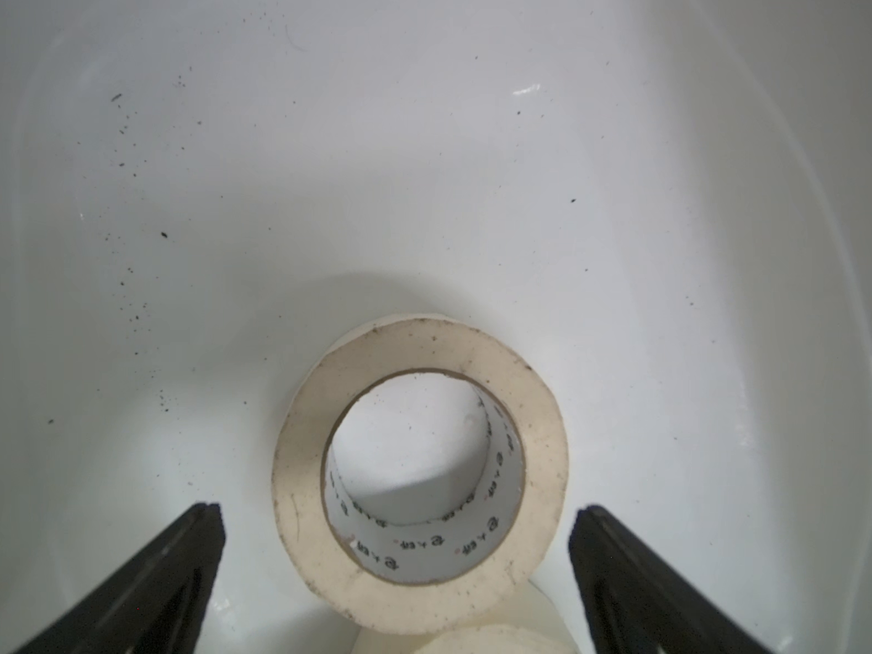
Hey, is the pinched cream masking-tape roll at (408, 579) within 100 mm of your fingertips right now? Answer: Yes.
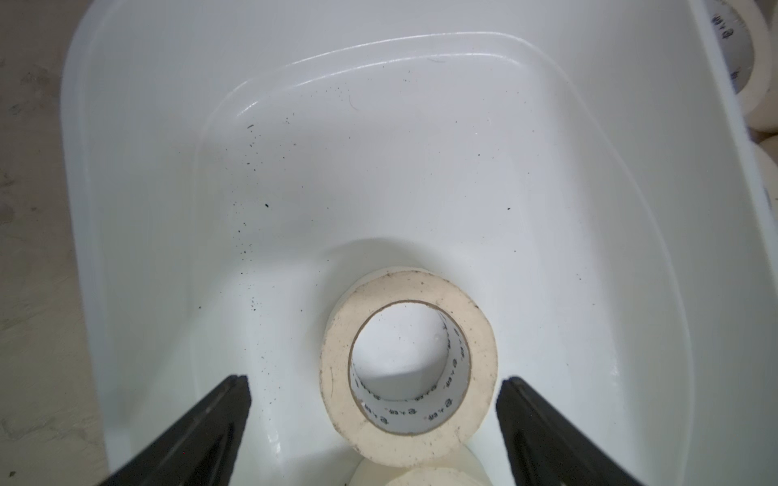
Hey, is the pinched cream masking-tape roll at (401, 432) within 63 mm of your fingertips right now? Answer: No.
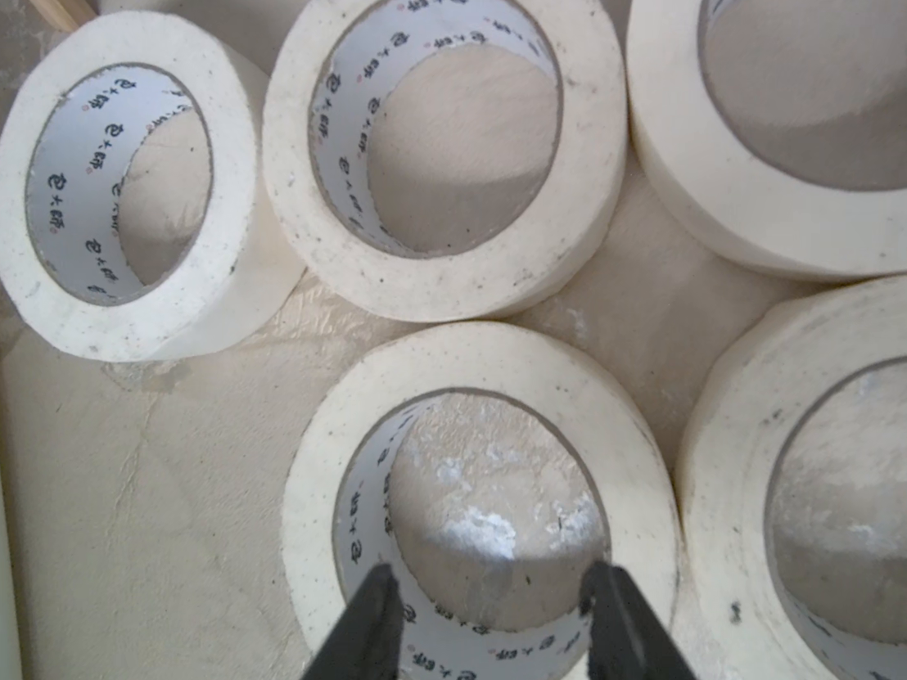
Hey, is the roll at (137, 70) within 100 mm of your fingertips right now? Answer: No.
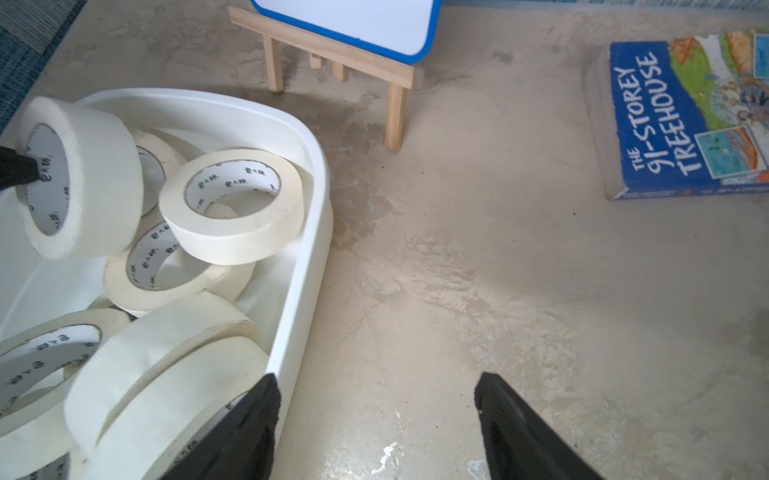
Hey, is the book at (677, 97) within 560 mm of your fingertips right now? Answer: Yes.
